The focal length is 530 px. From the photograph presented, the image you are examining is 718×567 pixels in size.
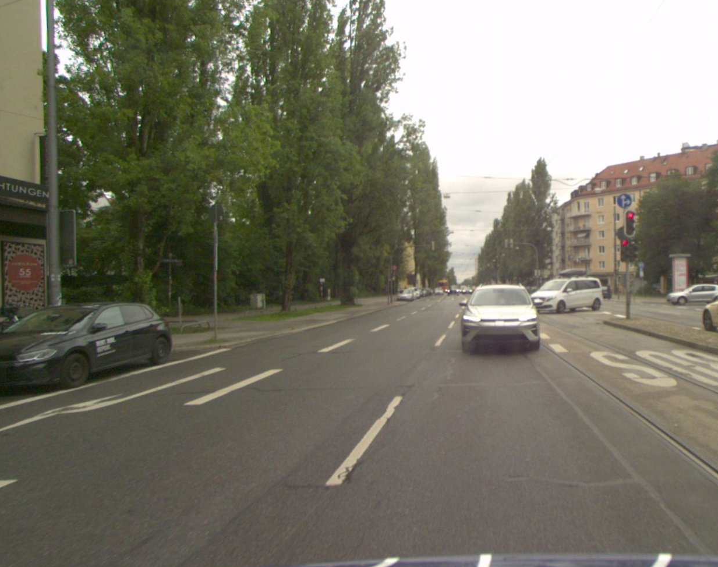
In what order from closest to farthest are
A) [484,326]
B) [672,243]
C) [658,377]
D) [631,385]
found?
[631,385], [658,377], [484,326], [672,243]

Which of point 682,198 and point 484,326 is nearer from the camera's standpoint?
point 484,326

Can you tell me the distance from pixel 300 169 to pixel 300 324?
8.65 meters

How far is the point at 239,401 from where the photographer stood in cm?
880

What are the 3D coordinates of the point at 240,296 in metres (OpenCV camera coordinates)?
(-7.63, 0.94, 40.72)

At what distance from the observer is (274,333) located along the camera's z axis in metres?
21.0

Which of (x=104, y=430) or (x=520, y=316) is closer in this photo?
(x=104, y=430)

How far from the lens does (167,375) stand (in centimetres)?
1224

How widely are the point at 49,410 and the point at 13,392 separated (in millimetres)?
867

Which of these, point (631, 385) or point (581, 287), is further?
point (581, 287)

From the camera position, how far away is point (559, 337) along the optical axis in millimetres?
14837

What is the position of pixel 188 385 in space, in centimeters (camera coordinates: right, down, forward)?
(-288, 187, 1067)

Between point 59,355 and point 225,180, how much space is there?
28.0 ft

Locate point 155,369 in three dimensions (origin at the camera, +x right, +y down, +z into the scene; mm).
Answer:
(-4097, 1882, 12837)

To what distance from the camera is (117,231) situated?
110 feet

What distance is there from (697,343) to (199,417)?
1049 cm

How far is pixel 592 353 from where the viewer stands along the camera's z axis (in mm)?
11165

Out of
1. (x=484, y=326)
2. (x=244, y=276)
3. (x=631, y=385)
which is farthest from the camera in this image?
(x=244, y=276)

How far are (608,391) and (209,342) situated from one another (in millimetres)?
12708

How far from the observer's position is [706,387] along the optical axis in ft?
23.4

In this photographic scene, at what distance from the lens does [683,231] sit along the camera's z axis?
46895 millimetres

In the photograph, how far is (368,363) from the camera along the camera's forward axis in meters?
11.8

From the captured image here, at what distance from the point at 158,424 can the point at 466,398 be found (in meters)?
4.08
